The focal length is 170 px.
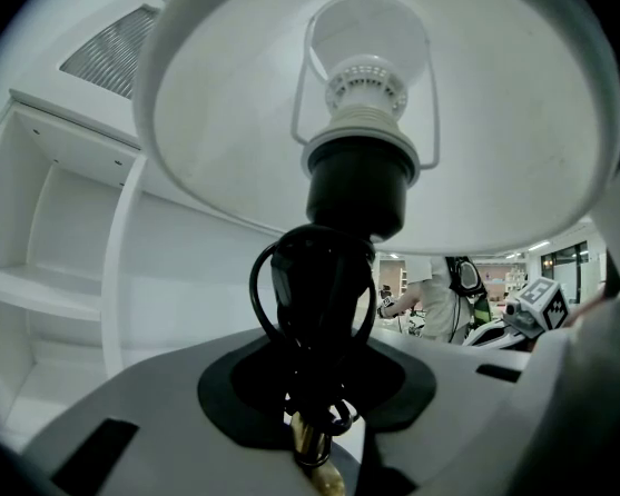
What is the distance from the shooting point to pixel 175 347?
383 mm

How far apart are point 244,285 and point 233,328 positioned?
0.540 feet

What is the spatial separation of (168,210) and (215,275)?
0.797 feet

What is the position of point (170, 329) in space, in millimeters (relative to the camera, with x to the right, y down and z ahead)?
(-405, 238, 382)

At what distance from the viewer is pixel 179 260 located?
1.373 feet

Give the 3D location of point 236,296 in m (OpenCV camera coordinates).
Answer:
(-0.264, 0.174, 0.567)

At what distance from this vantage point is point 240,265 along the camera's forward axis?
0.586 meters

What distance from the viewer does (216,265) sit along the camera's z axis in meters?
0.511

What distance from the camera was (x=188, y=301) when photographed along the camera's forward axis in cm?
43.4

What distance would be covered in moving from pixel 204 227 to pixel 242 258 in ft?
0.569

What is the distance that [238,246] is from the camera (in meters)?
0.579

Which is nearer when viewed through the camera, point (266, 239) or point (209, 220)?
point (209, 220)

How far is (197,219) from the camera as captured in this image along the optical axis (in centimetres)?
45.9

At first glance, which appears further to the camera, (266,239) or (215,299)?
(266,239)

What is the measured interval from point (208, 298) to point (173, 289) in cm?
11.6

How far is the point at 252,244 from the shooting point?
2.049 ft
